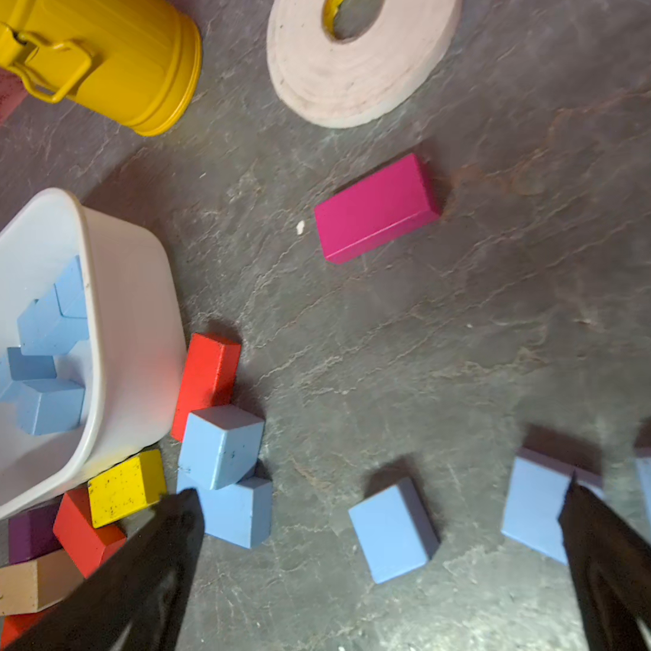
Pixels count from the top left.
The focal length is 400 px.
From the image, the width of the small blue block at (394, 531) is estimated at 3.3 cm.
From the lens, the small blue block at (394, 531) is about 17.1 cm away.
